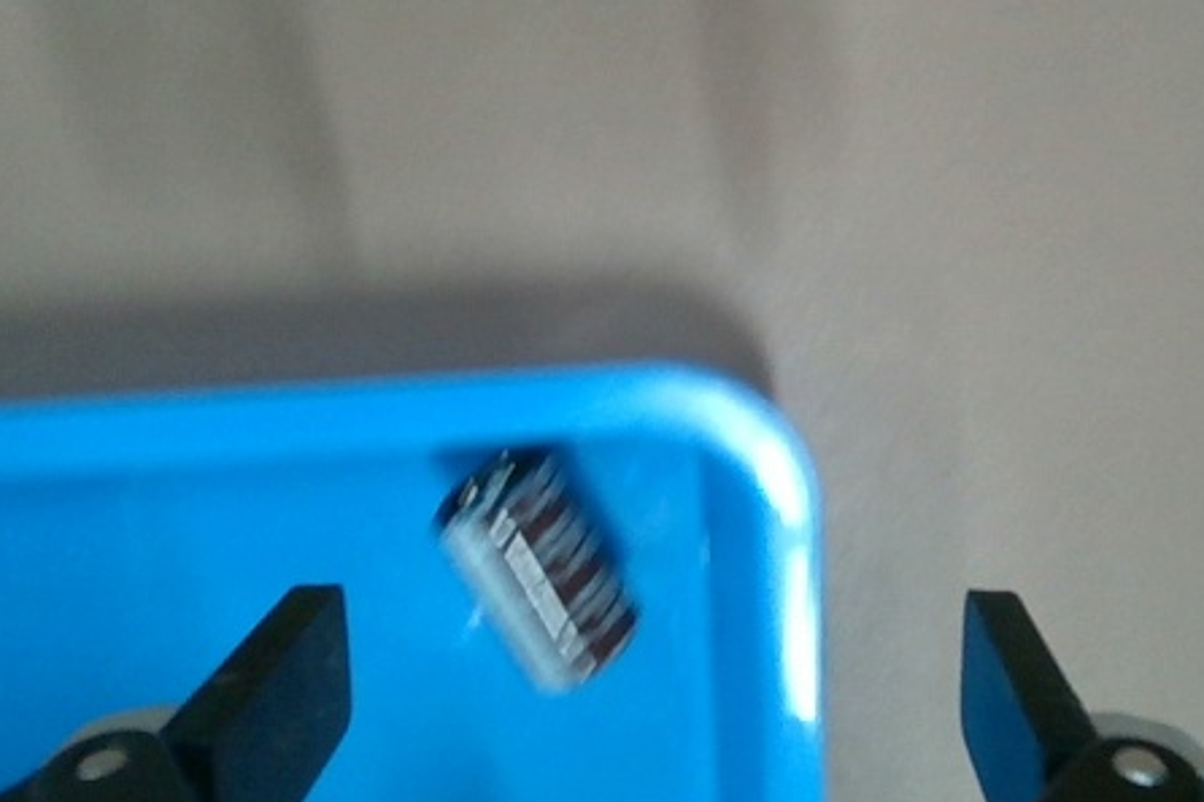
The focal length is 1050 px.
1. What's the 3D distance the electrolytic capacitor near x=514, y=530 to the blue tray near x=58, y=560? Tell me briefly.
About 109 mm, straight-line.
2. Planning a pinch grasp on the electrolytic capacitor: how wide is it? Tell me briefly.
About 30 mm.
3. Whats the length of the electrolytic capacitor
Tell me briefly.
Roughly 57 mm.
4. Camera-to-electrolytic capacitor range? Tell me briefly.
Maybe 238 mm.
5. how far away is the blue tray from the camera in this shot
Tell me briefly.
Depth: 243 mm.
